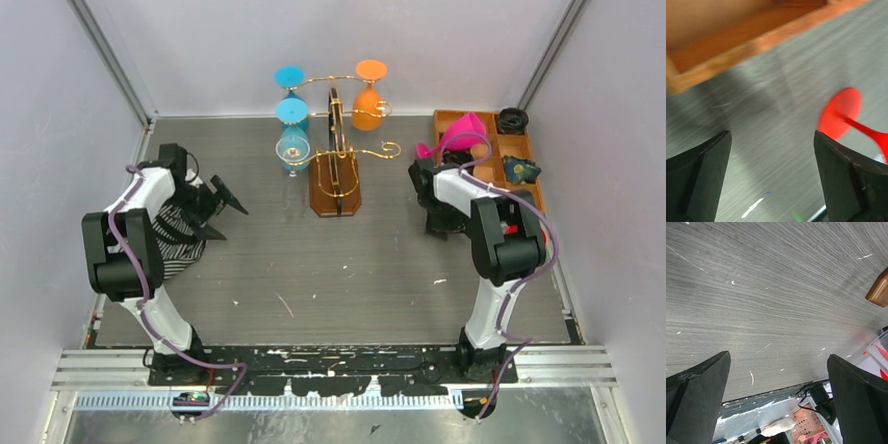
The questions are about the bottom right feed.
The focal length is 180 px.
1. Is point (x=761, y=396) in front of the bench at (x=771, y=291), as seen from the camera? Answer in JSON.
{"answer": false}
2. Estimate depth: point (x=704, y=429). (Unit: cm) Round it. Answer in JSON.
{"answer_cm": 10}
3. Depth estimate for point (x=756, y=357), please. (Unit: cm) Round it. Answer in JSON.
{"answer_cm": 29}
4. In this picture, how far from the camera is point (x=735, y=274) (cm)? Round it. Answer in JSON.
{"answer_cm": 15}
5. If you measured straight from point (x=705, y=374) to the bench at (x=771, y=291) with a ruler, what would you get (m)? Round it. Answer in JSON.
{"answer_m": 0.11}
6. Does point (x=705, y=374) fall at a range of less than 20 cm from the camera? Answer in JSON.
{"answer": true}
